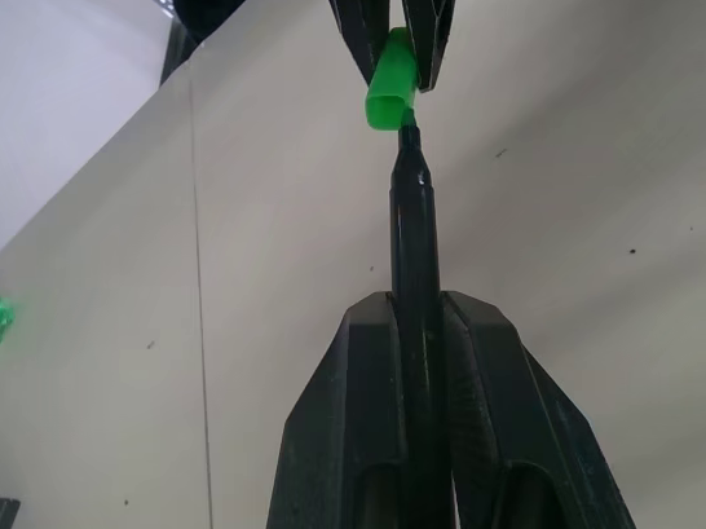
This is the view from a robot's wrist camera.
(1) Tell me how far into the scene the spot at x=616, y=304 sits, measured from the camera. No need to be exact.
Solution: About 16 centimeters
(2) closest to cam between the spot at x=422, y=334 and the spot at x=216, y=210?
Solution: The spot at x=422, y=334
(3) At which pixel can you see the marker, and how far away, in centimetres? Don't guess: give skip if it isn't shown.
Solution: x=415, y=260, 10 centimeters
